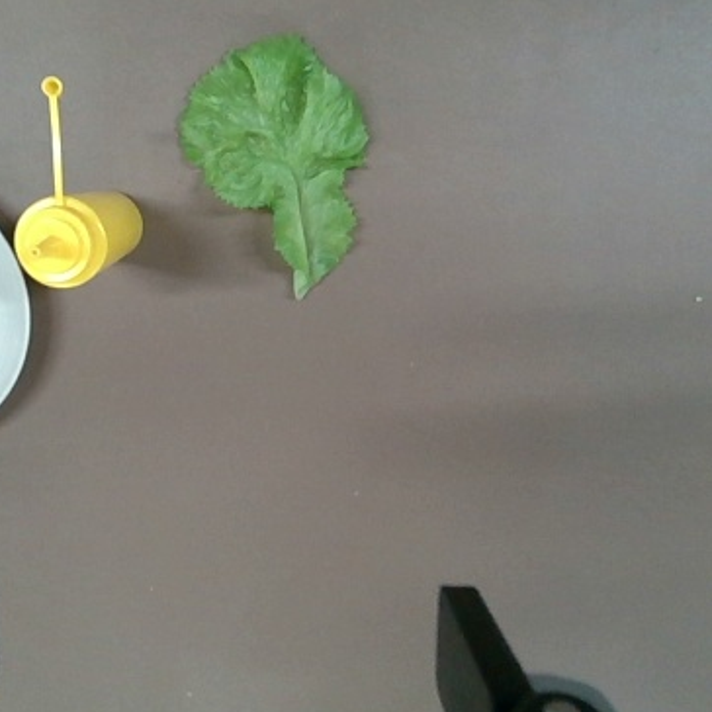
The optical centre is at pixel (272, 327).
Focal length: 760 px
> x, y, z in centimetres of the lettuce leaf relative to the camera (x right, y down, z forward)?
(0.1, -13.0, 49.9)
